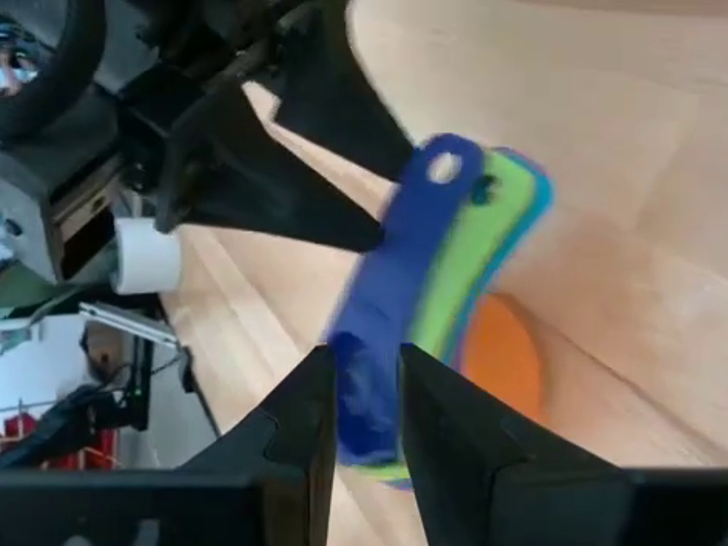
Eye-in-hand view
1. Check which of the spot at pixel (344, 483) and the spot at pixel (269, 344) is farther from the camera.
spot at pixel (269, 344)
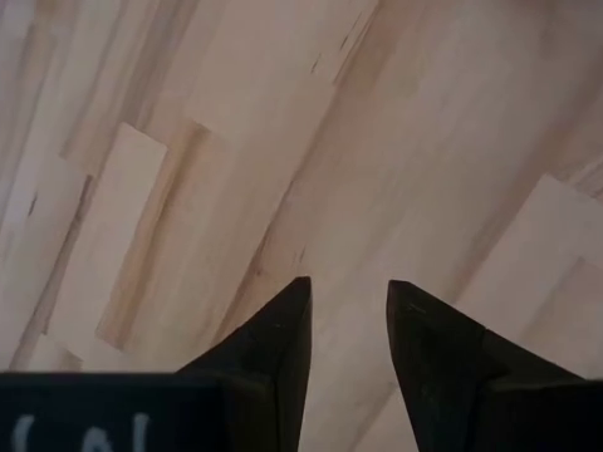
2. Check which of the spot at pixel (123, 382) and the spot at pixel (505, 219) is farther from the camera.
spot at pixel (505, 219)
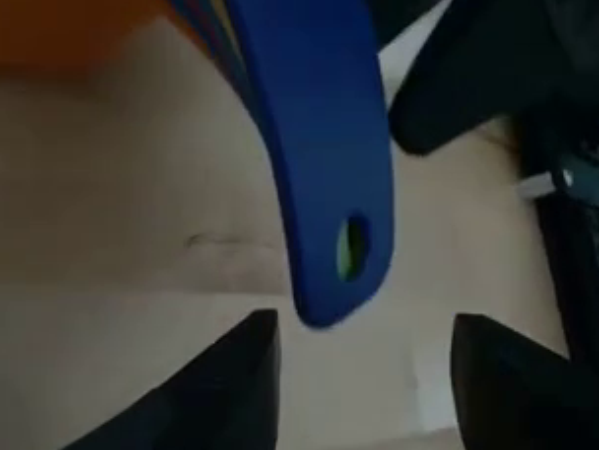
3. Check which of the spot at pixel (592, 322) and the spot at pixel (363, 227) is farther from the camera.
spot at pixel (592, 322)
